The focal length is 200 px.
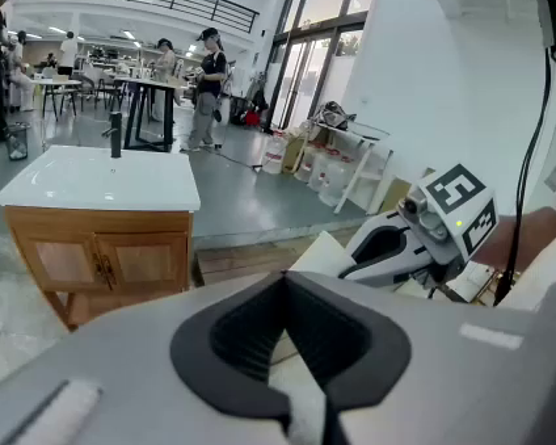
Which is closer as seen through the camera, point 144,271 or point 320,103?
point 144,271

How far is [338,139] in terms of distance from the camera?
2038 millimetres

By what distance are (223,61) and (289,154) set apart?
51.35 inches

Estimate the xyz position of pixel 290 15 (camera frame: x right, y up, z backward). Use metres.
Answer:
(0.248, 4.778, -3.053)

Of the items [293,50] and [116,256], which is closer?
[116,256]

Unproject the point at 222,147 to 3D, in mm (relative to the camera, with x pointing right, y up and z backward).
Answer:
(-789, 1016, -2565)

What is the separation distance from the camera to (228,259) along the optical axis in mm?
1185

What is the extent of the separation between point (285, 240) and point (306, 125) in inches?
61.55

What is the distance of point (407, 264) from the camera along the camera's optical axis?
19.2cm

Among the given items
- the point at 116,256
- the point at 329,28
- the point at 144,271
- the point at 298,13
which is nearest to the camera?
the point at 116,256

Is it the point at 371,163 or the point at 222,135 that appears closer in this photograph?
the point at 371,163

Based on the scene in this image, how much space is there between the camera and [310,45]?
9.199 ft

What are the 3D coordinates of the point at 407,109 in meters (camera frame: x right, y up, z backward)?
(1.363, 1.123, -1.605)

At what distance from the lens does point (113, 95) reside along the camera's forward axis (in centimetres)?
292.0

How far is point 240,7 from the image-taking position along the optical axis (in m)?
3.177

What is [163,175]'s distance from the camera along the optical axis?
2.090ft

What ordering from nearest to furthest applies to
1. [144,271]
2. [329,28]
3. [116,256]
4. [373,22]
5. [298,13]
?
[116,256] → [144,271] → [373,22] → [329,28] → [298,13]

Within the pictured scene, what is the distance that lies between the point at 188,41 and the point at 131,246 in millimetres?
5582

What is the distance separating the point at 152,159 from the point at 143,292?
1.672 feet

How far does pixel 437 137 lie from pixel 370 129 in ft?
2.281

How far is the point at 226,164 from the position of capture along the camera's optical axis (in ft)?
6.924

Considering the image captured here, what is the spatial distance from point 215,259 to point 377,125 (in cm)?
211.3

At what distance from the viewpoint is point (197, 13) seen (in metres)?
2.987
